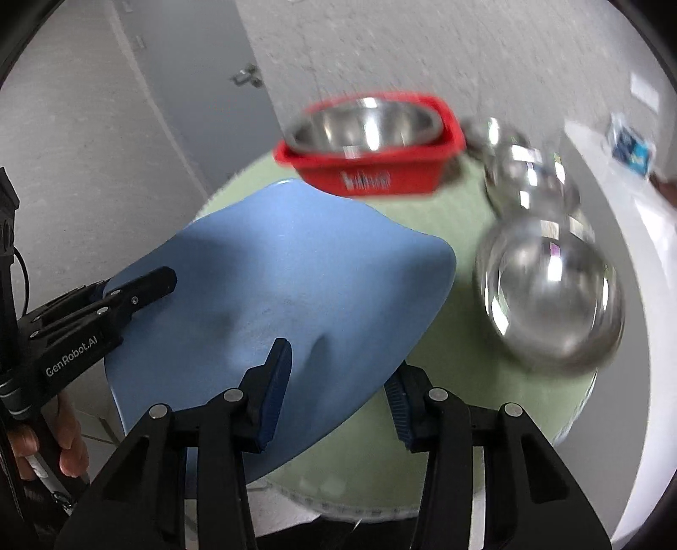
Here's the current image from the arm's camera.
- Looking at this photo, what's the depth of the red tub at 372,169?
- Around 268 mm
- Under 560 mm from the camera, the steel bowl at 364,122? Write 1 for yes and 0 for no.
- 1
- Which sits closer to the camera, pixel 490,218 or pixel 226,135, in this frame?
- Pixel 490,218
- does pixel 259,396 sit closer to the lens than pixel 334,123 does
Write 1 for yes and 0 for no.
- 1
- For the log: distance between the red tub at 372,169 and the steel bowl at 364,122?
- Around 144 mm
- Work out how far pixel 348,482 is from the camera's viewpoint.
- Around 151 mm
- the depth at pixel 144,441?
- Around 46 mm
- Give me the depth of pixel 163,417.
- Around 55 mm
